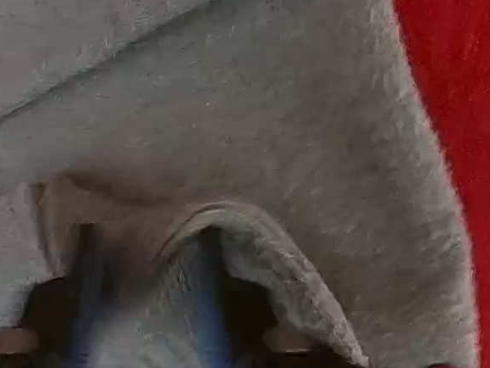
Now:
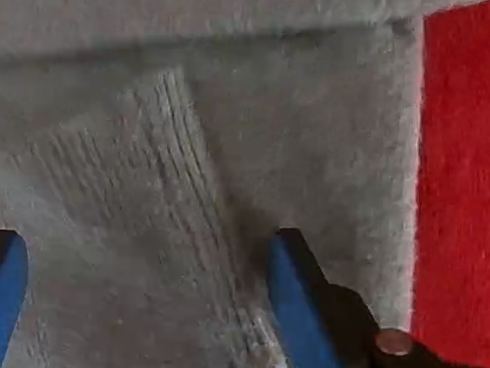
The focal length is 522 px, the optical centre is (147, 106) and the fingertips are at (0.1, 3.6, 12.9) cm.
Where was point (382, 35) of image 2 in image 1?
out of view
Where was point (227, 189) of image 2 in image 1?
[257, 140]
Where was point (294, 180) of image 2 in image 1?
[308, 111]
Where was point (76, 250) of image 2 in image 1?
[149, 227]
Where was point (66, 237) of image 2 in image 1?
[139, 218]
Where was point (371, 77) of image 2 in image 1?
out of view
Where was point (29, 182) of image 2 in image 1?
[101, 180]
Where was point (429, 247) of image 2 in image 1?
[464, 132]
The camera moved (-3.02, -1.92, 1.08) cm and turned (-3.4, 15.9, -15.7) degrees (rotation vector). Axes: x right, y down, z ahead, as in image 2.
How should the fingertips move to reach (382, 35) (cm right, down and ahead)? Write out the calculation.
In image 1: out of view, so can't triangulate
Depth by eye ≈ 11.3 cm
Right of the camera ≈ 5.5 cm
Down from the camera ≈ -1.7 cm
From the fingertips = (right, down, depth) - fingertips = (5.5, -1.7, 11.3) - (0.1, 3.6, 12.9) = (5.4, -5.3, -1.6) cm
Between the fingers? no
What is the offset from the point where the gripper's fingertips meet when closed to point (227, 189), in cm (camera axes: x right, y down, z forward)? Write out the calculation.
In image 1: (257, 140)
Lens distortion: small
With the camera's turn undone = (257, 140) rotated by (3.4, -15.9, 15.7) degrees = (103, 117)
Parallax in x = 103 - 227 = -124 px
Pixels from centre = 103 - 147 = -44 px
Depth = (focal length · move right - pixels from centre · move ahead) / parallax = (522 · (-3.02) - (-44) · 1.08) / (-124) = (-1576.44 - (-47.52)) / (-124) = -1528.92 / (-124) = 12.3 cm
Right of the camera = (x - centre x) · depth / focal length = (227 - 147) · 12.3 / 522 = 1.9 cm
Down from the camera = (y - centre y) · depth / focal length = (189 - 106) · 12.3 / 522 = 2.0 cm
From the fingertips = (right, down, depth) - fingertips = (1.9, 2.0, 12.3) - (0.1, 3.6, 12.9) = (1.8, -1.6, -0.6) cm
Between the fingers? maybe
